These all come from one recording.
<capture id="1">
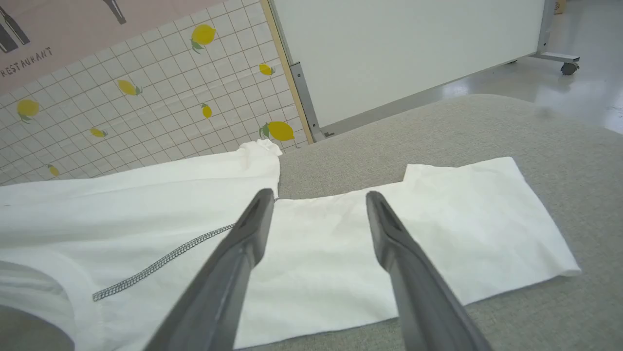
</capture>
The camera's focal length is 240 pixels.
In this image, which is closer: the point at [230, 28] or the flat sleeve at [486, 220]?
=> Looks like the flat sleeve at [486, 220].
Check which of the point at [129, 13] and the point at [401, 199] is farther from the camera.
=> The point at [129, 13] is further.
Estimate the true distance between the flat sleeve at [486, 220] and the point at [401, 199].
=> Estimated: 7.0 centimetres.
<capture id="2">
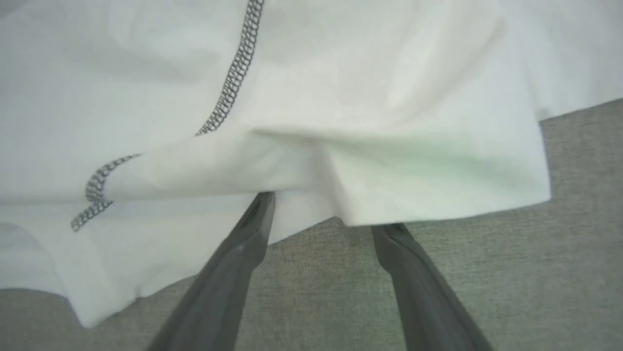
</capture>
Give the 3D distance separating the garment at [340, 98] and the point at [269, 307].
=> Somewhere around 9.4 centimetres.
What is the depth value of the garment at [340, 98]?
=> Close to 10.2 centimetres.
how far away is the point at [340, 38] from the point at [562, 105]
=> roughly 9.9 centimetres
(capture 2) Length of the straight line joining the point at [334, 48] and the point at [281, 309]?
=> About 11.3 centimetres, straight-line.
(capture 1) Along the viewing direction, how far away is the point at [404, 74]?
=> About 103.4 centimetres.
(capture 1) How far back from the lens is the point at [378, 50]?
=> It's about 96.1 centimetres away.
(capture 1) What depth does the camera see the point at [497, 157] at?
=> Approximately 26.0 centimetres.
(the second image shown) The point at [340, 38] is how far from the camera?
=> Maybe 10.1 centimetres.
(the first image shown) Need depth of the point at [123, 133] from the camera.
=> 78.7 centimetres, roughly.
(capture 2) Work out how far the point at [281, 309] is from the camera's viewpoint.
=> The camera is 10.1 centimetres from the point at [281, 309].
